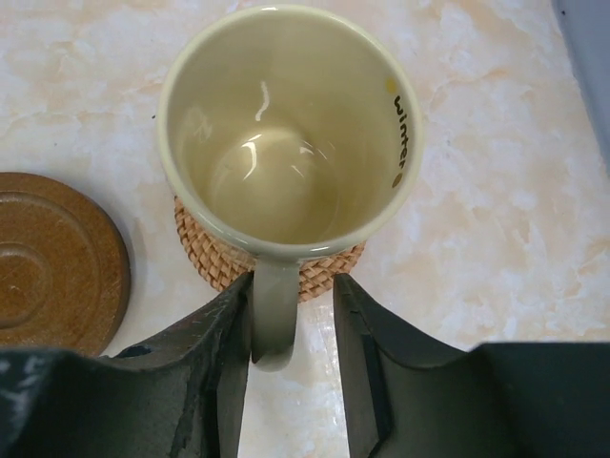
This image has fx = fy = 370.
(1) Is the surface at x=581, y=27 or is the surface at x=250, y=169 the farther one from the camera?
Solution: surface at x=581, y=27
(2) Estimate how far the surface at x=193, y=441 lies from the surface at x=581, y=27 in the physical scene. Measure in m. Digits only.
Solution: 0.338
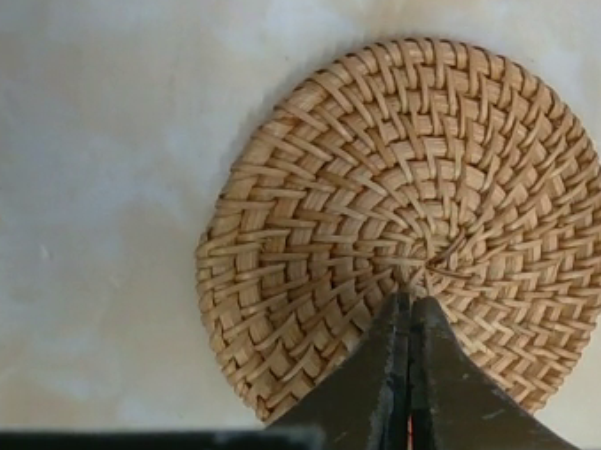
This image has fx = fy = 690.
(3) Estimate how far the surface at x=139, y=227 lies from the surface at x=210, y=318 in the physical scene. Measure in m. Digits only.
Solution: 0.023
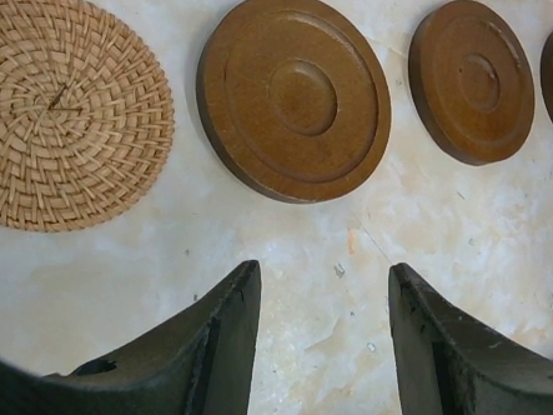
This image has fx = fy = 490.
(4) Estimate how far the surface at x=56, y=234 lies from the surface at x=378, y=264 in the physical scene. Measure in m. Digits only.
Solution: 0.162
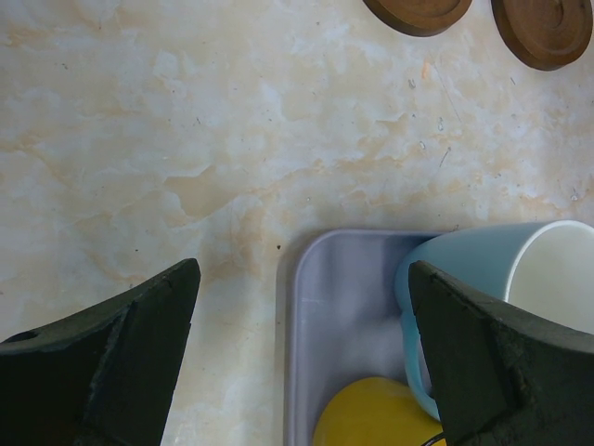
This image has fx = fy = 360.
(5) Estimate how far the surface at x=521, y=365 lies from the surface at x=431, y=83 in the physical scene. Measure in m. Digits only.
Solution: 0.254
